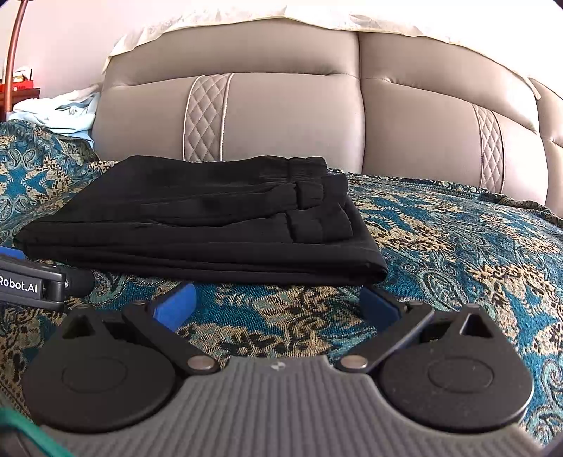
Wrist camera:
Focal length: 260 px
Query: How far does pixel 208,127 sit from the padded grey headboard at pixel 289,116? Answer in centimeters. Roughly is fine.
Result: About 16 centimeters
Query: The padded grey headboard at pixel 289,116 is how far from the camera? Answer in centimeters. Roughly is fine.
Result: About 50 centimeters
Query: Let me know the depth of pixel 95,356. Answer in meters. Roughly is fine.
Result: About 0.05 meters
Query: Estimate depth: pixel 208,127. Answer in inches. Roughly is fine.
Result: About 20 inches
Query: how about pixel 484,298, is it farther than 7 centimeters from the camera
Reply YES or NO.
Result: YES
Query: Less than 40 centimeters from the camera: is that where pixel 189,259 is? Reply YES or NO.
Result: YES
